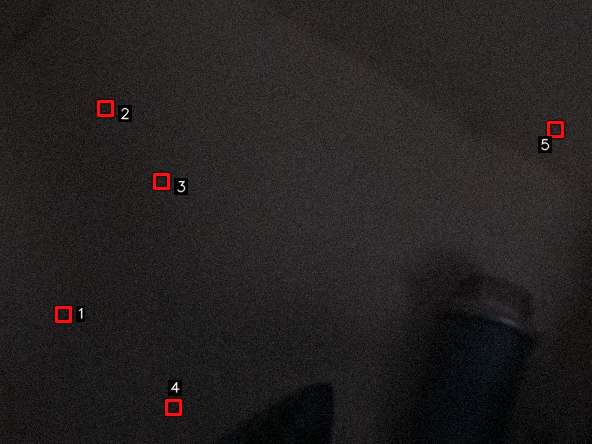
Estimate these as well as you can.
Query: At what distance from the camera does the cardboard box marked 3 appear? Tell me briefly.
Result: 145 millimeters or so.
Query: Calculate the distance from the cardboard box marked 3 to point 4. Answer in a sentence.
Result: The distance is about 45 millimeters.
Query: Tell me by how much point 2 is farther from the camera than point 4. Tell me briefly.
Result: By about 22 millimeters.
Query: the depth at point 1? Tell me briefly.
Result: 134 millimeters.
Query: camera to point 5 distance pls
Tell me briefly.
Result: 140 millimeters.
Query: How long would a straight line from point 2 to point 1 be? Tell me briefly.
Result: Estimated: 43 millimeters.
